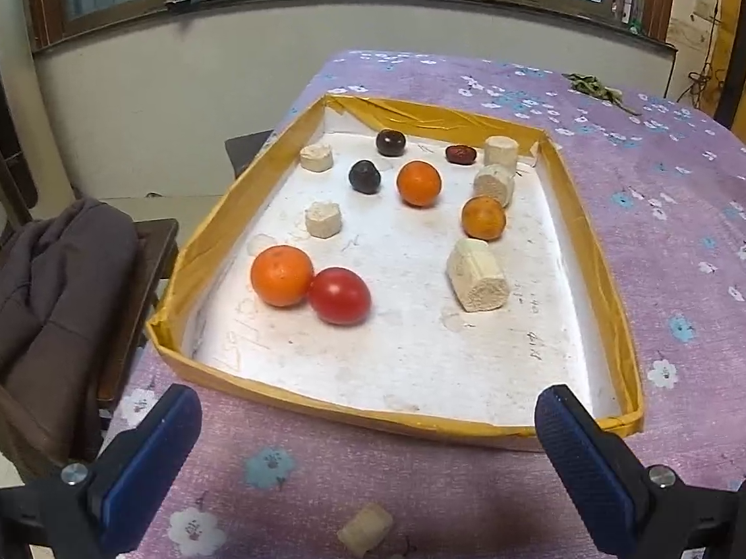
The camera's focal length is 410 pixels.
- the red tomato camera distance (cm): 20.1
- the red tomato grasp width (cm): 3.2
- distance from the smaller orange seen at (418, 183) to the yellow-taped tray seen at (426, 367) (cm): 14.4
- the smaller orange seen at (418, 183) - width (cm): 3.3
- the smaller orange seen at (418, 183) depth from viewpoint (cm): 28.8
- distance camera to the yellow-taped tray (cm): 19.6
